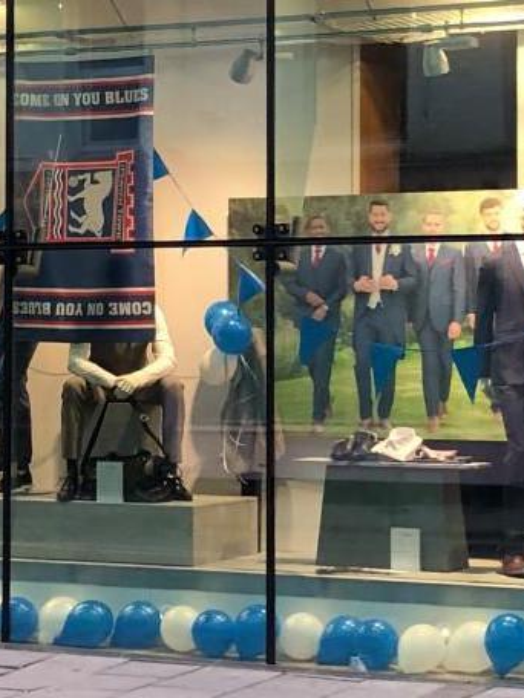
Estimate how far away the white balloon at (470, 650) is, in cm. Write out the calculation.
Edge pixels: (468, 620), (468, 674)
Physical span ≈ 26.6 cm
Span in pixels = 674 - 620 = 54 px
Focal length ≈ 1800 px
Depth = focal length * physical span / span in pixels = 1800 * 26.6 / 54 = 886.7 cm
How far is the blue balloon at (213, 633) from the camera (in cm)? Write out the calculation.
Edge pixels: (213, 609), (213, 658)
Physical span ≈ 25.4 cm
Span in pixels = 658 - 609 = 49 px
Depth = focal length * physical span / span in pixels = 1800 * 25.4 / 49 = 933.1 cm
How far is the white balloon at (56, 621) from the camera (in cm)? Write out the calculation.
Edge pixels: (64, 596), (39, 642)
Physical span ≈ 29.0 cm
Span in pixels = sqrt((64 - 39)^2 + (642 - 596)^2) = 52 px
Depth = focal length * physical span / span in pixels = 1800 * 29.0 / 52 = 1003.8 cm
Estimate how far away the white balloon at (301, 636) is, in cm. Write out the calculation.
Edge pixels: (301, 611), (301, 661)
Physical span ≈ 25.4 cm
Span in pixels = 661 - 611 = 50 px
Depth = focal length * physical span / span in pixels = 1800 * 25.4 / 50 = 914.4 cm
